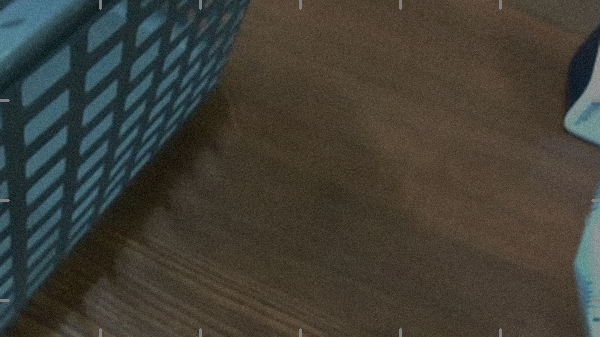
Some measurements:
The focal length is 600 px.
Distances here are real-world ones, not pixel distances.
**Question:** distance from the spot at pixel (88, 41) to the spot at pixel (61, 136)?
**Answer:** I get 5.6cm.

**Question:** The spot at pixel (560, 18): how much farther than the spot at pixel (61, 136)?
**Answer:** By about 51.8cm.

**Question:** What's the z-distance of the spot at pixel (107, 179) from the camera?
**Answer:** That's 35.1cm.

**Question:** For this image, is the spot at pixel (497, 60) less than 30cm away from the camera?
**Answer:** no

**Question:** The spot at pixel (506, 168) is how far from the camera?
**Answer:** I'd estimate 59.4cm.

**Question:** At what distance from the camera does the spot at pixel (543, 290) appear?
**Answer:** About 51.8cm.

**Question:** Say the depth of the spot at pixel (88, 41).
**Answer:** Close to 21.0cm.

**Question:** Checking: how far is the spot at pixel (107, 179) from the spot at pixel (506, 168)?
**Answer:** Straight line: 39.5cm.

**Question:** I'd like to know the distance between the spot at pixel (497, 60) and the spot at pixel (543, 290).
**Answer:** About 28.2cm, straight-line.

